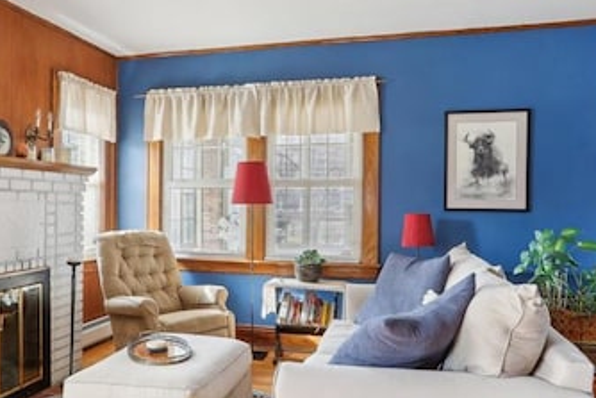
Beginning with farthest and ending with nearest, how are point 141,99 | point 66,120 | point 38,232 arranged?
point 141,99 → point 66,120 → point 38,232

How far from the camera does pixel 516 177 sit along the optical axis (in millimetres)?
4260

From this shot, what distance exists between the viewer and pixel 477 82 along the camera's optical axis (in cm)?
434

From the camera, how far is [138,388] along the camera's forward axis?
2217 mm

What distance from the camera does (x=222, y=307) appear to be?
161 inches

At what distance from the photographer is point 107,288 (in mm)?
3640

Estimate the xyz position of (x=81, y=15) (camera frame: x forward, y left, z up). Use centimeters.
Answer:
(384, 154, 130)

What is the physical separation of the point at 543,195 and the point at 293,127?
194 cm

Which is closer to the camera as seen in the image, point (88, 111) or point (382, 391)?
point (382, 391)

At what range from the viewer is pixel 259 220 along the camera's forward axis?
182 inches

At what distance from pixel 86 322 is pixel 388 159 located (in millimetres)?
2744

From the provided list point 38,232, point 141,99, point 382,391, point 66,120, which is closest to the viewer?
point 382,391

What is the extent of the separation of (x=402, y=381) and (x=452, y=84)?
10.1ft

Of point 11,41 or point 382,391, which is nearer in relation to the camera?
point 382,391

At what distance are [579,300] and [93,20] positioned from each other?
11.6 feet

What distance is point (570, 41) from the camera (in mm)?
4205

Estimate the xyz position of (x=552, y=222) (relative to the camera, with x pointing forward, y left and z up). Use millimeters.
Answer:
(4235, -1850, -174)

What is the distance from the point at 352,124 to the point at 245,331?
1929mm

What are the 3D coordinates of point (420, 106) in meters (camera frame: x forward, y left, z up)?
(4.42, -0.94, 0.72)

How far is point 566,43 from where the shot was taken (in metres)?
4.21

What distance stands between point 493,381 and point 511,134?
2.91 m

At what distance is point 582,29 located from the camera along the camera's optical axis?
13.7 ft

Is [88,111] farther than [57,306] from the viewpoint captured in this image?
Yes
